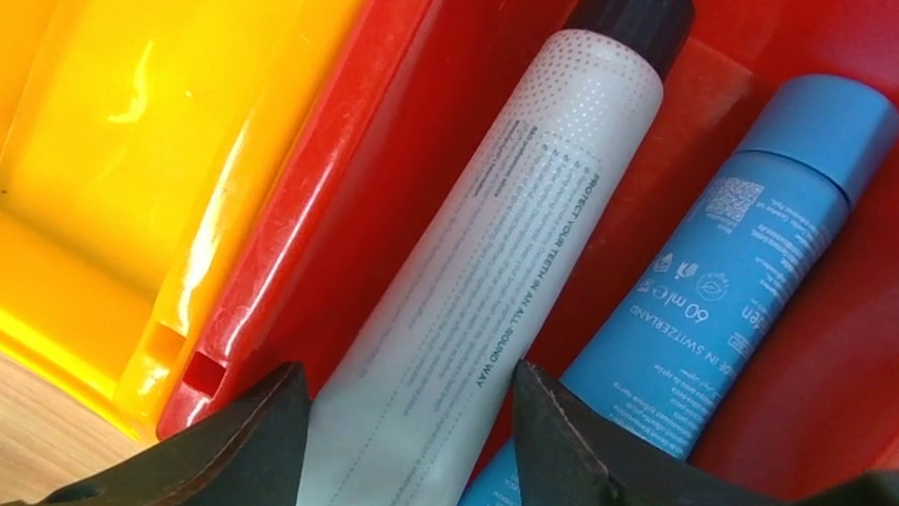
Query: How much approach distance remains between the fingertips and the white-grey toothpaste tube at [495, 237]? Answer in a sentence.
Result: Looking down the gripper's axis, the fingertips are behind the white-grey toothpaste tube at [495, 237] by 0.7 inches.
Query: How much approach distance remains between the fingertips and the blue toothpaste tube at [725, 280]? Answer in a sentence.
Result: Looking down the gripper's axis, the fingertips are behind the blue toothpaste tube at [725, 280] by 0.3 inches.
Query: State whether the blue toothpaste tube at [725, 280] appears left or right of the gripper. Answer in a sentence.
Result: In this image, the blue toothpaste tube at [725, 280] sits on the gripper's right.
Query: Side offset from my fingertips to the red bin at [896, 323]? Answer in a sentence.
Result: The side offset from the fingertips to the red bin at [896, 323] works out to 3.7 inches right.
Query: Relative to where the hand is now, is the white-grey toothpaste tube at [495, 237] left or right? Answer in a sentence.
Result: To reach the white-grey toothpaste tube at [495, 237], the hand has to go right.
